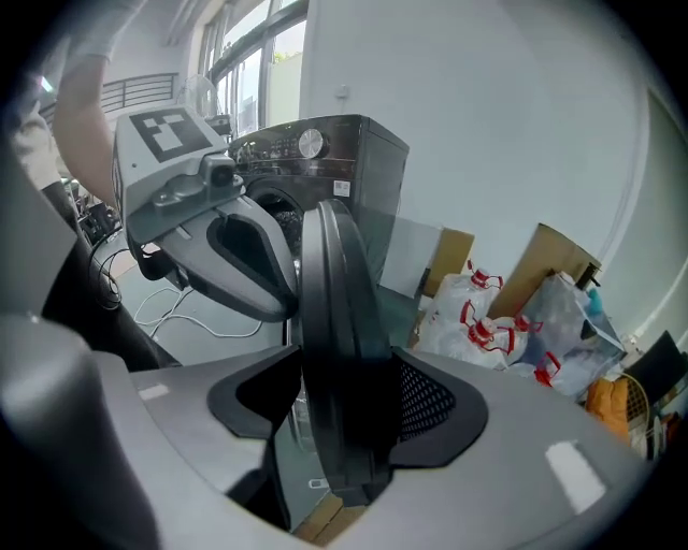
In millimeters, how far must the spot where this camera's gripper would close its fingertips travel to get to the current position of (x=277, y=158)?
460

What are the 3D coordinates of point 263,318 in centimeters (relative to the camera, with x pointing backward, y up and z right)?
(-10.1, -3.3, -5.5)

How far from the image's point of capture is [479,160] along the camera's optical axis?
22.98 inches

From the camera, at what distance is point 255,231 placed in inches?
5.02

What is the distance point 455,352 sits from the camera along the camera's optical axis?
1.290 ft

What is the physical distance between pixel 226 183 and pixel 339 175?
0.266 metres

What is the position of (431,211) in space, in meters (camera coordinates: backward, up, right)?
(-0.855, 0.349, 0.506)

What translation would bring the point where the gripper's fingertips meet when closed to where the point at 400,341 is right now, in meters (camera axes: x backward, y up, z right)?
(-0.700, -0.328, 0.304)

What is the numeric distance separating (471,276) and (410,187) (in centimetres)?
59.2

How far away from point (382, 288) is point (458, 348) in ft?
2.238

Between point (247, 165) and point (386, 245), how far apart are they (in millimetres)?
679

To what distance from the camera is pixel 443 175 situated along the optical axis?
724 mm

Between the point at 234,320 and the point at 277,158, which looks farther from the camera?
the point at 234,320

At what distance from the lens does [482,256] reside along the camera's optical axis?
31.76 inches

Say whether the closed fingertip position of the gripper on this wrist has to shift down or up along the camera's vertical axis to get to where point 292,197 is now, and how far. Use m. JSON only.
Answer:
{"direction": "up", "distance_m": 0.251}

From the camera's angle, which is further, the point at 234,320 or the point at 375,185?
the point at 234,320

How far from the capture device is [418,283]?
0.945 m

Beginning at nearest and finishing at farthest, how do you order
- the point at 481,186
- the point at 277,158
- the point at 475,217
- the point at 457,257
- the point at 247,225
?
the point at 247,225 → the point at 277,158 → the point at 481,186 → the point at 475,217 → the point at 457,257

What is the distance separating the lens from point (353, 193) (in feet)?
1.090

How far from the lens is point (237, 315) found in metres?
0.810

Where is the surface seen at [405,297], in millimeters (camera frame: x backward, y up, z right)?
(-1019, -175, 397)

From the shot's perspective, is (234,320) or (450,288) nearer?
(450,288)

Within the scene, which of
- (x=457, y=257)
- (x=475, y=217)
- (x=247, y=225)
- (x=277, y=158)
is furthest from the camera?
(x=457, y=257)

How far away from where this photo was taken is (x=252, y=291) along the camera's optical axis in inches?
3.82

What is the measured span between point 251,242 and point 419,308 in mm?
1035

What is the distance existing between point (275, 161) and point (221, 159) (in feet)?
1.165

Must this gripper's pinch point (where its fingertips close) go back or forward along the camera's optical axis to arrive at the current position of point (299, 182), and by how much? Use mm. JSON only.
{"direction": "forward", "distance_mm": 262}
